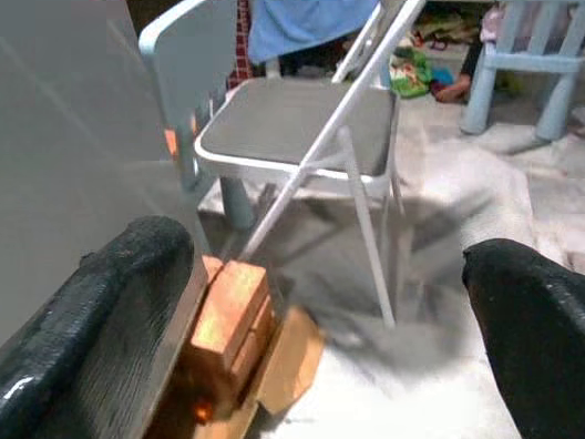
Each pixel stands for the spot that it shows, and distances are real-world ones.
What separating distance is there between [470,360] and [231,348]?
48.4cm

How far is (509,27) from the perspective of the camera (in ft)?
4.30

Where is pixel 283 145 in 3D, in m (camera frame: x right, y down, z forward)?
(-0.018, -0.133, 0.812)

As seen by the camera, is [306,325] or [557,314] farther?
[306,325]

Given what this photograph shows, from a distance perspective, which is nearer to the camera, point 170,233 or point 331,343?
point 170,233

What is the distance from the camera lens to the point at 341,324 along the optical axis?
3.162 ft

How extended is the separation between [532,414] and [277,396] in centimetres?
78.4

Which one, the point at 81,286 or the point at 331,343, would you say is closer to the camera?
the point at 81,286

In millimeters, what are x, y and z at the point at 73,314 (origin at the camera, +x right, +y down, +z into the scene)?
(-30, 13, 60)

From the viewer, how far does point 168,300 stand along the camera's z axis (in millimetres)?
92

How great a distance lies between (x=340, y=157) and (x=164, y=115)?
304mm

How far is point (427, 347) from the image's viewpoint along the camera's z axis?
917 mm

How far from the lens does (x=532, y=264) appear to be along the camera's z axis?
8.1cm

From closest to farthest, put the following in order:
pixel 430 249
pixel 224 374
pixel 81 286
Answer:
1. pixel 81 286
2. pixel 224 374
3. pixel 430 249

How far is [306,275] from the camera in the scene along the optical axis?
3.521 feet

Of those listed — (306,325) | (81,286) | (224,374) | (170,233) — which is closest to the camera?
(81,286)

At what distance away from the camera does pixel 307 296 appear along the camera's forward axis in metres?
1.02

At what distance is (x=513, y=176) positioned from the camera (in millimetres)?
1336

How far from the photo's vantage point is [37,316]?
62 millimetres

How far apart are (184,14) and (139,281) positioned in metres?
0.78

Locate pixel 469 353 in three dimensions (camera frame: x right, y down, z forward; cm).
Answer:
(35.7, 27.0, 90.5)

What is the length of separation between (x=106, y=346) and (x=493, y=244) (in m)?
0.08

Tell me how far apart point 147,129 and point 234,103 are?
386 millimetres
